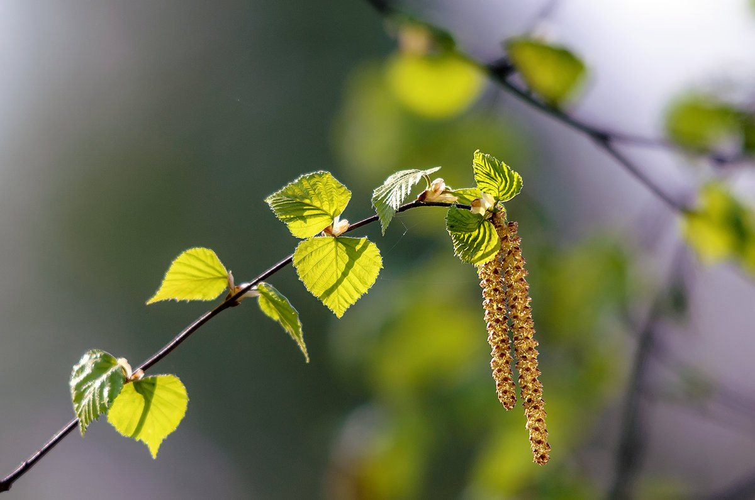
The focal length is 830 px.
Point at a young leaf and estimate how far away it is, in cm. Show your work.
Pixel: (337, 269)
Edges: (294, 265), (378, 273)
Apparent size = √((378 − 294)² + (273 − 265)²) = 84 px
Real size ≈ 1.9 cm
Distance = focal length × real size / apparent size = 830 × 1.9 / 84 = 18.8 cm
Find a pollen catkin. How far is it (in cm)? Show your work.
Pixel: (524, 344)
Edges: (508, 224), (542, 462)
Apparent size = √((542 − 508)² + (462 − 224)²) = 240 px
Real size ≈ 5.0 cm
Distance = focal length × real size / apparent size = 830 × 5.0 / 240 = 17.3 cm
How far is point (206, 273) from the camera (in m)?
0.184
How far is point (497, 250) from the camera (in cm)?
17.0
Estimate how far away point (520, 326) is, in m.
0.172
